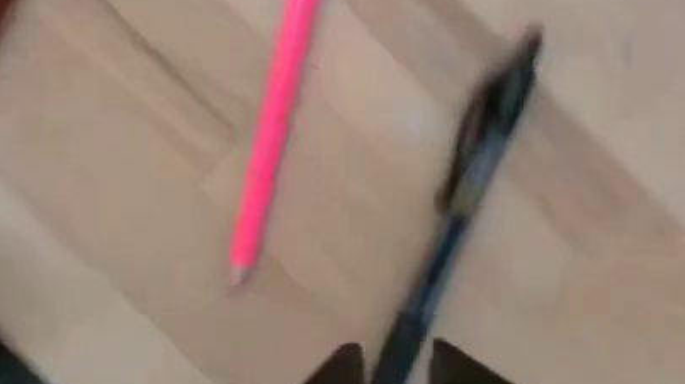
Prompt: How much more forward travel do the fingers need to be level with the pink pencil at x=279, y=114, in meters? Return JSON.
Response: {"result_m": 0.070}

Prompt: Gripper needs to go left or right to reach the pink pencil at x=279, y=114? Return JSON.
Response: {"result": "left"}

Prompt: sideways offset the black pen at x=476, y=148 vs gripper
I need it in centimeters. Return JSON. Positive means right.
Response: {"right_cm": 2.8}

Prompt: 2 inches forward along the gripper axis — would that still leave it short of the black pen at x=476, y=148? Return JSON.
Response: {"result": true}

